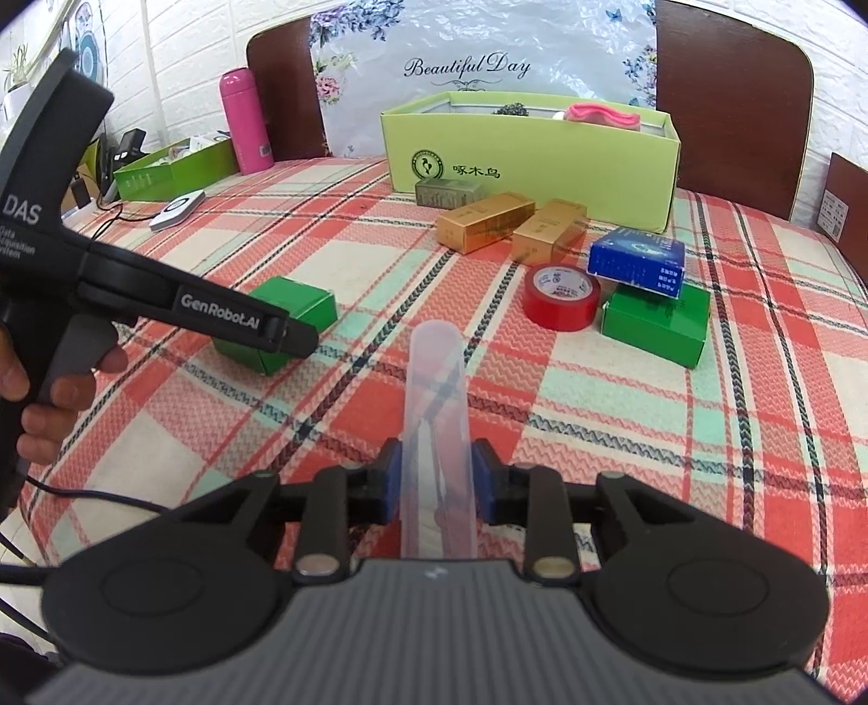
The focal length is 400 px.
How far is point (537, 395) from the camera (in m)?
0.188
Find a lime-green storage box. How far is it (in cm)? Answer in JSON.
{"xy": [622, 174], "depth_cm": 28.2}
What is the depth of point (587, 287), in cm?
22.3
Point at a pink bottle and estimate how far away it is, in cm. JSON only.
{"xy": [242, 108], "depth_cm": 51.8}
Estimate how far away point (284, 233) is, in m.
0.358
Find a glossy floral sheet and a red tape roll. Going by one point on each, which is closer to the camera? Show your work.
Glossy floral sheet: at (381, 55), depth: about 44.2 cm
Red tape roll: at (562, 297), depth: about 21.7 cm
Comparison: 21.7 < 44.2
Answer: red tape roll
